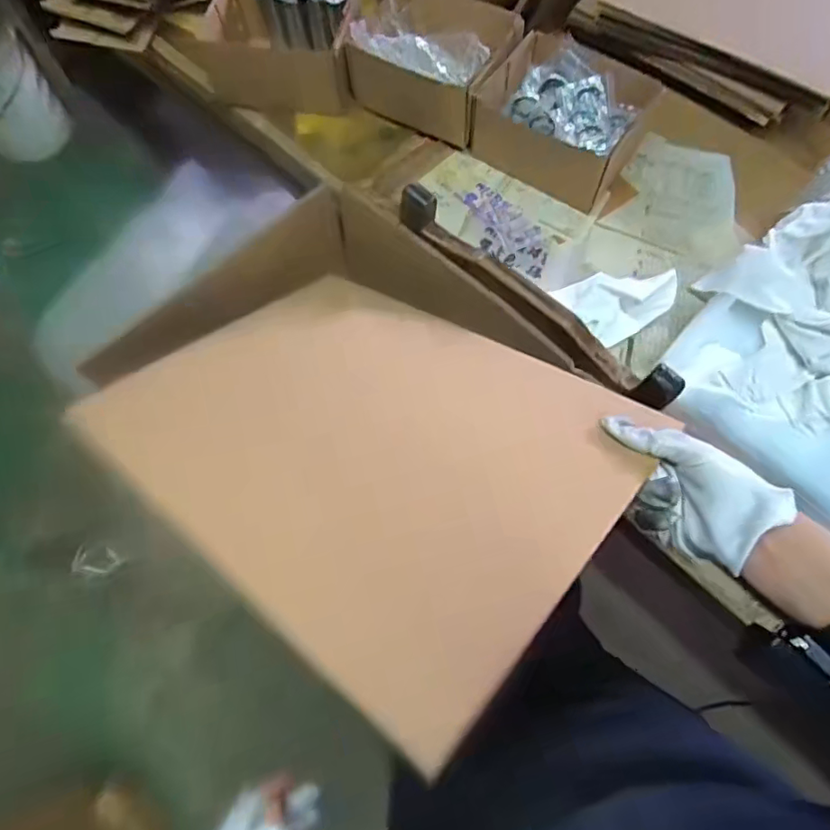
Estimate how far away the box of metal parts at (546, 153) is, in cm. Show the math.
Edge pixels: (485, 79), (632, 155)
True size ≈ 21.7 cm
Size in pixels = √((632 − 485)² + (155 − 79)²) = 165 px
Focal length ≈ 540 px
Depth = focal length × true size ÷ size in pixels = 540 × 21.7 ÷ 165 = 71.0 cm
